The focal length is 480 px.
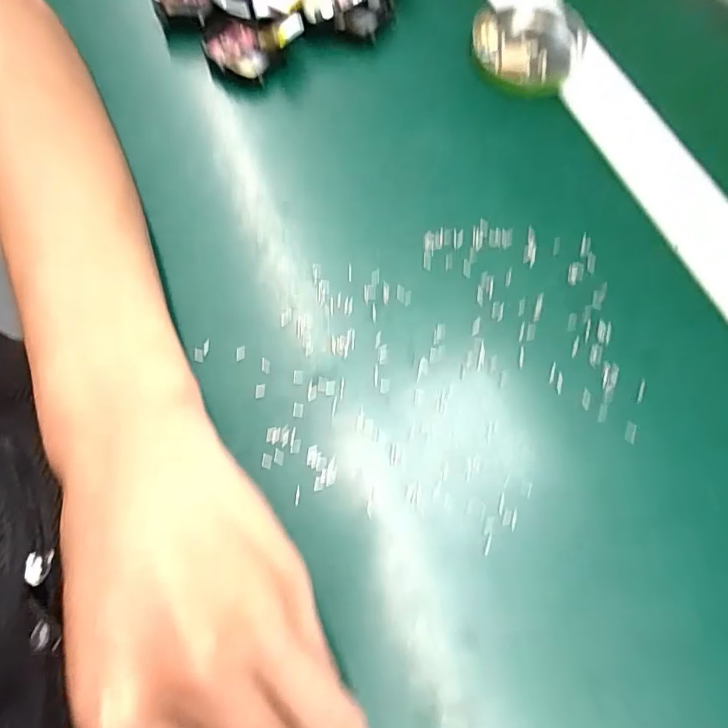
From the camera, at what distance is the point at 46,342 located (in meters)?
0.170

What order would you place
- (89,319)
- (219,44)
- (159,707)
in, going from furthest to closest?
(219,44) > (89,319) > (159,707)

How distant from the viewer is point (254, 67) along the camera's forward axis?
0.282 meters

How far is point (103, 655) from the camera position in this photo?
0.408 feet

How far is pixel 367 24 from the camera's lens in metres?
0.295

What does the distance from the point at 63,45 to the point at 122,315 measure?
15.3cm

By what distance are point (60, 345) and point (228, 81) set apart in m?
0.203

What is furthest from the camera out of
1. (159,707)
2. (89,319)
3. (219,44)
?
(219,44)

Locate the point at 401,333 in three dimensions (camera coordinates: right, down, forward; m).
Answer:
(0.018, -0.015, 0.232)

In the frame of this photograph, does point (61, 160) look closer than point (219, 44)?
Yes

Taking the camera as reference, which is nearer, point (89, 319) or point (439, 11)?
point (89, 319)

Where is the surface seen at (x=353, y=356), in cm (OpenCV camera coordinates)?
(-0.5, -0.4, 22.9)

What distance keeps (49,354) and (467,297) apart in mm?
183

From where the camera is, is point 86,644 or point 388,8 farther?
point 388,8

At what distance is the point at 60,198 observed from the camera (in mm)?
185

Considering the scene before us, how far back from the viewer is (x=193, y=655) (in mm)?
127

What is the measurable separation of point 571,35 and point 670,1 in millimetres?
1414

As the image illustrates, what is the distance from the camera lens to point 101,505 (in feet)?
0.496

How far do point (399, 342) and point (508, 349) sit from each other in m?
0.052

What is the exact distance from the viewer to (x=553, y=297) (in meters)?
0.241

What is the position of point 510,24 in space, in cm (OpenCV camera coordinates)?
(9.2, -21.4, 30.1)

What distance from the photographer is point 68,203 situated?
0.186 m
